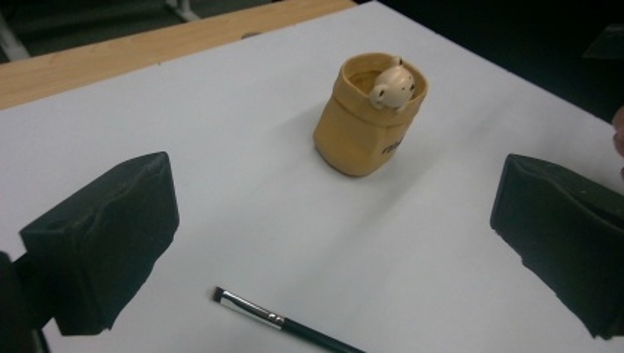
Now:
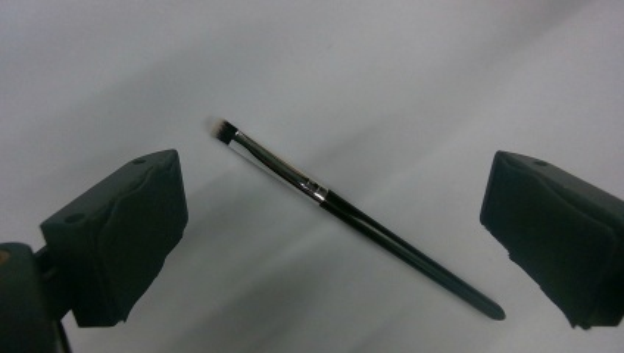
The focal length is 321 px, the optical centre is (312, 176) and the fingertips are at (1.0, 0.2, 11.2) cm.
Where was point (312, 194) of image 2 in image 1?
[275, 321]
